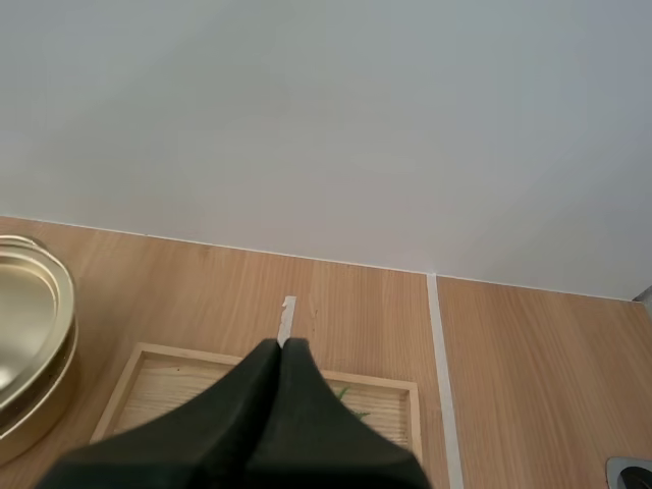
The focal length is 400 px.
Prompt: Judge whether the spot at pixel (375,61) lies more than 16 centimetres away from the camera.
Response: yes

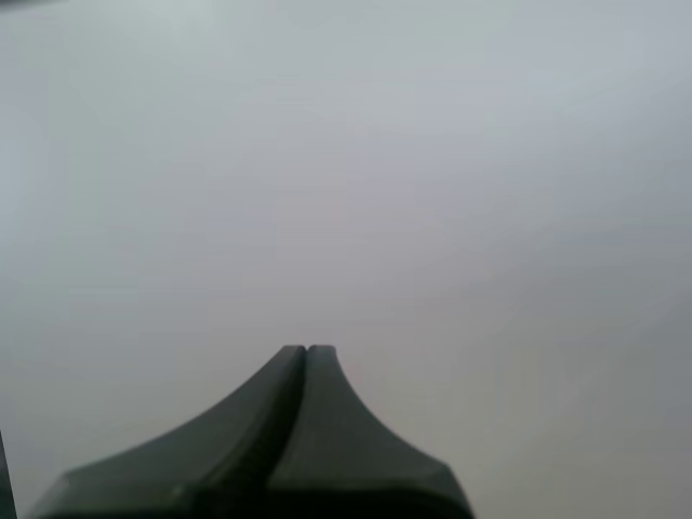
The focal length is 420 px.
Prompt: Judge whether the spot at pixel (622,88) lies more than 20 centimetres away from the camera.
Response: yes

